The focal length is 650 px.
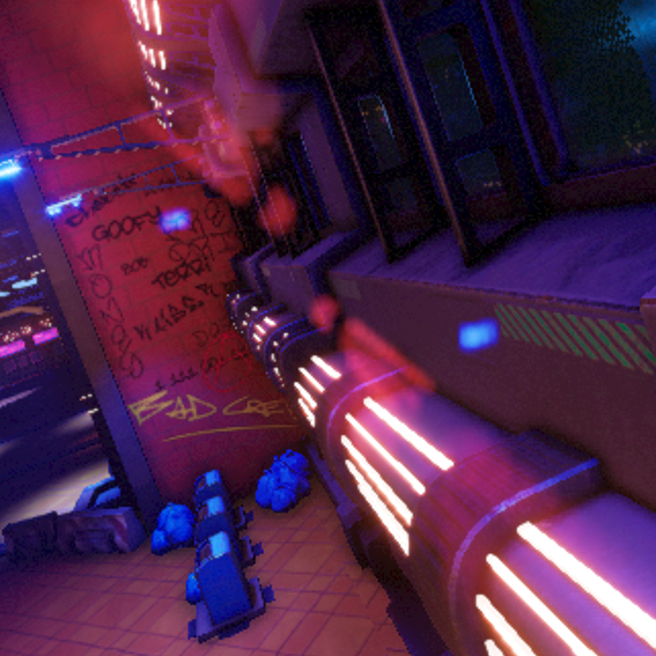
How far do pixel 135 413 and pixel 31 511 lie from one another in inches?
324

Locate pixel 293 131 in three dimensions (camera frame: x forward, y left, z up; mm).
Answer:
(7072, 393, 2193)

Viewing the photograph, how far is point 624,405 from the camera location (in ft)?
6.36

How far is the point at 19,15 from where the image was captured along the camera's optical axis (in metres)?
13.6

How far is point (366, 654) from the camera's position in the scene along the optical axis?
9.29m

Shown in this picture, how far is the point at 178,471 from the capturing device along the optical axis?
51.0 ft

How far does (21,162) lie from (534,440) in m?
14.2

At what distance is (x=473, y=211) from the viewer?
3.60 metres

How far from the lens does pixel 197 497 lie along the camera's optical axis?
14064mm

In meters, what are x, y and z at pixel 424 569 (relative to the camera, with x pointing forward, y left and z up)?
(2.39, -0.33, -0.83)

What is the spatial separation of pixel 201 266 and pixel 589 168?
1306 cm

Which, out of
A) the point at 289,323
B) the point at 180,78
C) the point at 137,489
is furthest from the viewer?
the point at 137,489

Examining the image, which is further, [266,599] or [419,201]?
[266,599]

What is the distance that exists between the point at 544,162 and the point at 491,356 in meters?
0.91

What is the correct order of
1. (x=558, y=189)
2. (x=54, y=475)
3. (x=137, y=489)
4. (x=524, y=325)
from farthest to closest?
(x=54, y=475) → (x=137, y=489) → (x=558, y=189) → (x=524, y=325)

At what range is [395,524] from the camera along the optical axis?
10.0 feet

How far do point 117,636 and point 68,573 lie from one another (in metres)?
4.00

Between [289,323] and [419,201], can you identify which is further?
[289,323]

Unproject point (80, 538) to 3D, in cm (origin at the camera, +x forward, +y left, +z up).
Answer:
(1596, 594, -496)

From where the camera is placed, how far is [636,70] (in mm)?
2316

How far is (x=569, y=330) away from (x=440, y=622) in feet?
3.61

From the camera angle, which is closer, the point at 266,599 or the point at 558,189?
the point at 558,189

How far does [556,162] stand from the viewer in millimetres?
2862
